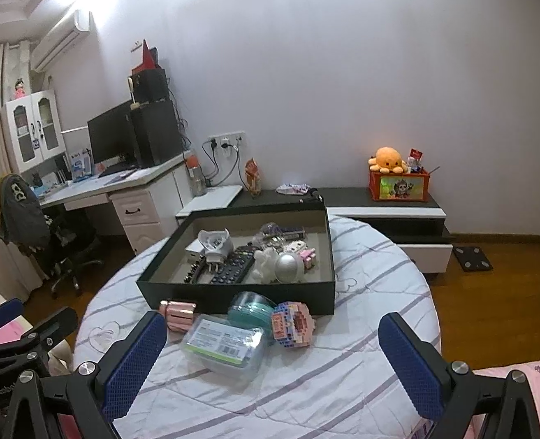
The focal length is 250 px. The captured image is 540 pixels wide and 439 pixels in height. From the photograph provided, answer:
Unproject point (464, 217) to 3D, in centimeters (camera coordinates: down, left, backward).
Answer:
(-5.3, -134.9, -139.3)

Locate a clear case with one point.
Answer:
(224, 344)

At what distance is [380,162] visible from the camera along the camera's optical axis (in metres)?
1.22

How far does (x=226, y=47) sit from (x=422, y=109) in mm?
1203

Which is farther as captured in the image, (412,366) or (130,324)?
(130,324)

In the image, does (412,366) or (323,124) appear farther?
(323,124)

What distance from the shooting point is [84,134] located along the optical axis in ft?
5.71

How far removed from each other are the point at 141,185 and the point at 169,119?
479mm

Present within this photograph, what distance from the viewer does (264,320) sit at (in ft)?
0.87

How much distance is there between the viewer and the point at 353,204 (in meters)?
1.28

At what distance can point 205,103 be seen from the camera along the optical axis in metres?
1.45

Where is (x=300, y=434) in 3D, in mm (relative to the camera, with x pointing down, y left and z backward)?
(191, -28, -167)

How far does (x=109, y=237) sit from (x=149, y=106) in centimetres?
157.9

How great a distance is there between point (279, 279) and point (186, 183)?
133.7 cm

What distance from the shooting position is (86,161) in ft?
5.88

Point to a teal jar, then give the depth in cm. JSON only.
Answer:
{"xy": [252, 310], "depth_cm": 27.0}

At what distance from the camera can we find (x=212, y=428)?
0.18 m

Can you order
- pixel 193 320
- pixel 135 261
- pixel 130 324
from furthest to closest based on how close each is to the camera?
pixel 135 261 → pixel 130 324 → pixel 193 320

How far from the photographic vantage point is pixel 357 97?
126.4cm

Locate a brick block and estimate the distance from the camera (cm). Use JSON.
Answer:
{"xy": [292, 325], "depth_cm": 24.9}
